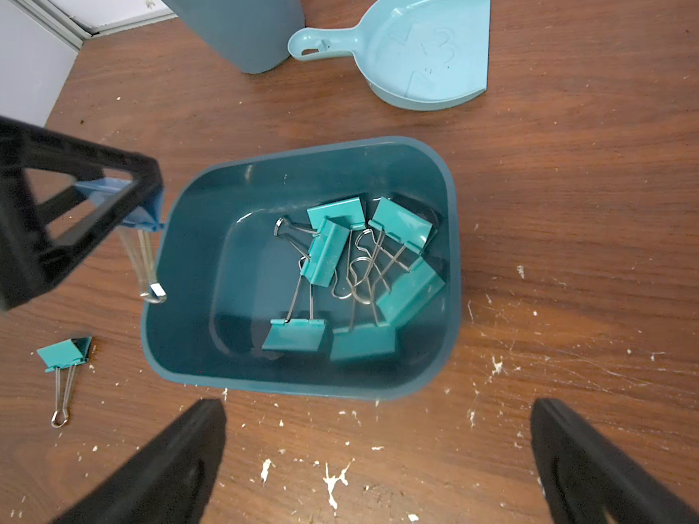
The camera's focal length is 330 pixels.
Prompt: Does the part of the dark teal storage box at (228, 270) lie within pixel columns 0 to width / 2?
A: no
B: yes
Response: B

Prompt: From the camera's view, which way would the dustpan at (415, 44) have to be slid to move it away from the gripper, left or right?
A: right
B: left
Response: A

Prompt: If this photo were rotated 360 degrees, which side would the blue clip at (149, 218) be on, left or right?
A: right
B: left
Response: B

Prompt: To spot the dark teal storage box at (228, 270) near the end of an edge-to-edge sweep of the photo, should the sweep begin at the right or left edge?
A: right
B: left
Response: A

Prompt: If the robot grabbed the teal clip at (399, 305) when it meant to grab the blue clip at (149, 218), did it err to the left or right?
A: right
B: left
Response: A

